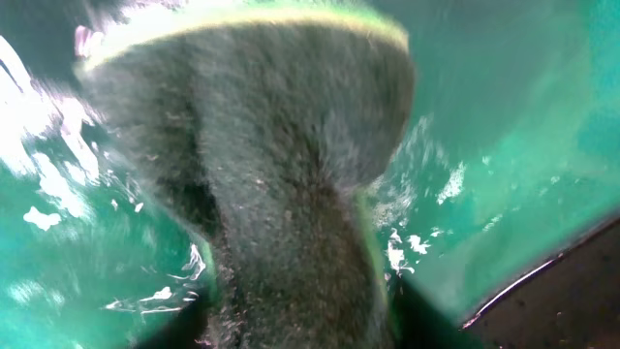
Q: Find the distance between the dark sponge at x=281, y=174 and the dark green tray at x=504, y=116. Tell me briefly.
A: I get 2.8 inches.
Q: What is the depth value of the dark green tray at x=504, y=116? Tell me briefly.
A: Depth: 3.7 inches.
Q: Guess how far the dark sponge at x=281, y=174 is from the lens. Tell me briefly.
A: I'd say 2.8 inches.
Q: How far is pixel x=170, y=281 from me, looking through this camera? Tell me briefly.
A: About 3.5 inches.
